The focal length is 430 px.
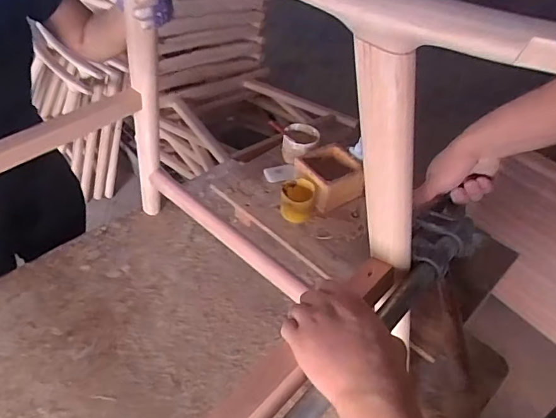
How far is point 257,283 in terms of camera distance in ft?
2.892

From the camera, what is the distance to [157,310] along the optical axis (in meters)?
0.833

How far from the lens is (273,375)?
422mm

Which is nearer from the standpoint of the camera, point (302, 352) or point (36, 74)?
point (302, 352)

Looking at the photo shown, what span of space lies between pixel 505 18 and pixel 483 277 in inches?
25.93

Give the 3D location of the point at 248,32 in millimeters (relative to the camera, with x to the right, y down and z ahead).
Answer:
(-152, -892, 2196)

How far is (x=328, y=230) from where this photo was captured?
0.930 m

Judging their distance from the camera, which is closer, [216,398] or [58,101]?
[216,398]

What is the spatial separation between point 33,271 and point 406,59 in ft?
2.725

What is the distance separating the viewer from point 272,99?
2.207 meters

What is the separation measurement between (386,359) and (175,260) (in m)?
0.609

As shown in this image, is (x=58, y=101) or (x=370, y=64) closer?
(x=370, y=64)

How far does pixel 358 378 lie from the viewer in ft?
1.244

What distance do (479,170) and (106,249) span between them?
73.8 cm

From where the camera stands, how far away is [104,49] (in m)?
0.767

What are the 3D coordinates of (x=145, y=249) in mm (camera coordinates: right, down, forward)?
(-286, 88, 936)

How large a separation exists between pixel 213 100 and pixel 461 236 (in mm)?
1719

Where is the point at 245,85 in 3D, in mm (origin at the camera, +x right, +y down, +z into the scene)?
(-158, -598, 2107)

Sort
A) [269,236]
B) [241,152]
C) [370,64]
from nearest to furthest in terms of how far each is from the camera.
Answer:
[370,64], [269,236], [241,152]

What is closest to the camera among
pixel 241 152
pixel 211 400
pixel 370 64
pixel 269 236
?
pixel 370 64

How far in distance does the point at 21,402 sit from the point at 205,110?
1607mm

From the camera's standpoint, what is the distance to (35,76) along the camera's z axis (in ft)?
6.307

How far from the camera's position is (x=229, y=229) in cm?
78.6
